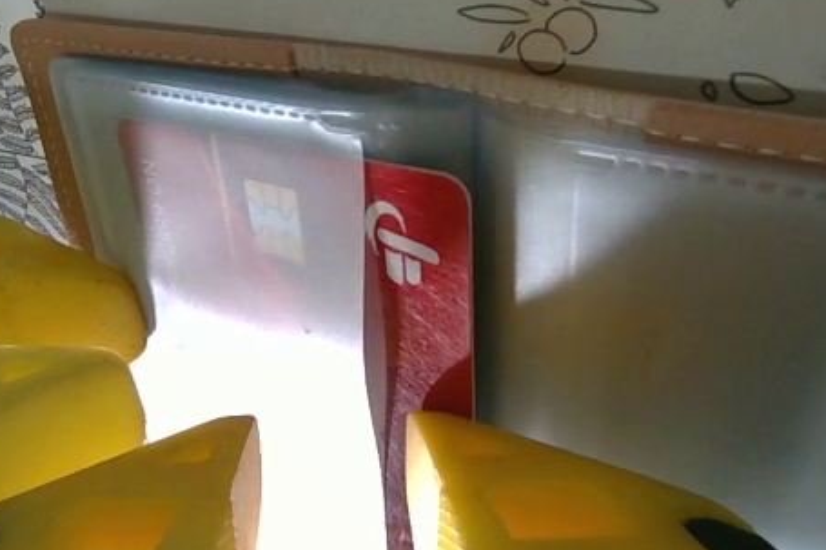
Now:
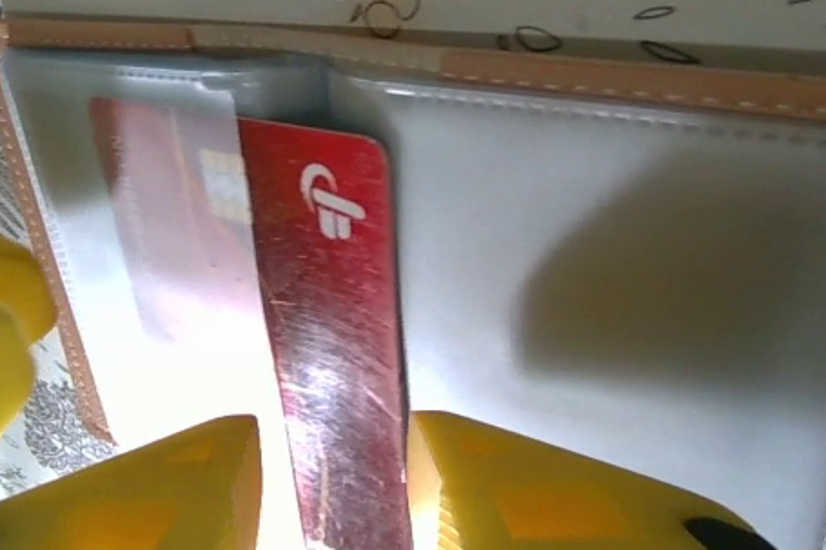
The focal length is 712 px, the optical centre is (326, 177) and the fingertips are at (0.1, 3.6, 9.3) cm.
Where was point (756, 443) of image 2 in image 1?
out of view
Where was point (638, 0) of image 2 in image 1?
out of view
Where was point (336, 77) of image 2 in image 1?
[489, 122]
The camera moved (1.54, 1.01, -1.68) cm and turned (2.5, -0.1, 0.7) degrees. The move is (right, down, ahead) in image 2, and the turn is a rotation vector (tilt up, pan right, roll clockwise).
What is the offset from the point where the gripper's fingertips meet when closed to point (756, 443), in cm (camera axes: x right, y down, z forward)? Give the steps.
Same point in image 1: out of view, so can't triangulate
Depth ≈ 8.0 cm
Right of the camera = (x - centre x) × depth / focal length = (756 - 326) × 8.0 / 712 = 4.8 cm
Down from the camera = (y - centre y) × depth / focal length = (443 - 177) × 8.0 / 712 = 3.0 cm
Offset = (right, down, depth) - fingertips = (4.8, 3.0, 8.0) - (0.1, 3.6, 9.3) = (4.7, -0.6, -1.3) cm
Between the fingers? maybe
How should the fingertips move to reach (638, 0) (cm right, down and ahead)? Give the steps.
Same point in image 1: out of view, so can't triangulate
Depth ≈ 7.4 cm
Right of the camera = (x - centre x) × depth / focal length = (638 - 326) × 7.4 / 712 = 3.2 cm
Down from the camera = (y - centre y) × depth / focal length = (0 - 177) × 7.4 / 712 = -1.8 cm
Offset = (right, down, depth) - fingertips = (3.2, -1.8, 7.4) - (0.1, 3.6, 9.3) = (3.1, -5.4, -1.9) cm
Between the fingers? no
